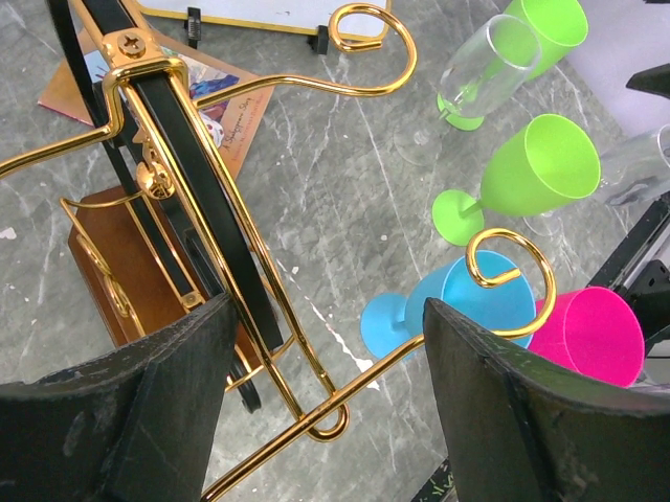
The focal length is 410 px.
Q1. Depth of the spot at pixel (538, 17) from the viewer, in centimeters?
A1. 45.5

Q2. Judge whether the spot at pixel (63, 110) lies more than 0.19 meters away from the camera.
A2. yes

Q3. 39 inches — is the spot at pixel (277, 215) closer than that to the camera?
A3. yes

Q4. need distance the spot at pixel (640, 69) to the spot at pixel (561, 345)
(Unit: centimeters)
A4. 55.7

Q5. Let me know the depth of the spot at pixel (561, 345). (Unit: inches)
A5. 12.3

